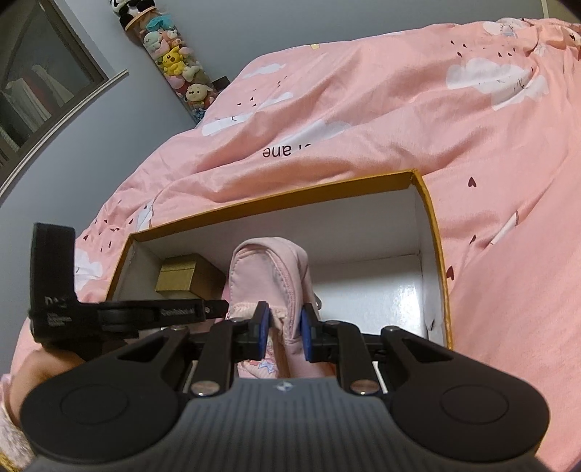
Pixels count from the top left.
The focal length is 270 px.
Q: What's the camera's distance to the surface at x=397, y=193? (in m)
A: 0.179
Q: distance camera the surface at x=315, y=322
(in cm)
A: 10.1
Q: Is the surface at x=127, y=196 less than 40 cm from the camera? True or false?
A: false
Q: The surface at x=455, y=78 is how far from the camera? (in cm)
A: 32.5
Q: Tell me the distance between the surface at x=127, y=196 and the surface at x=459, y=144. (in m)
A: 0.622
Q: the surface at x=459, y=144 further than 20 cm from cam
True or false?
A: true
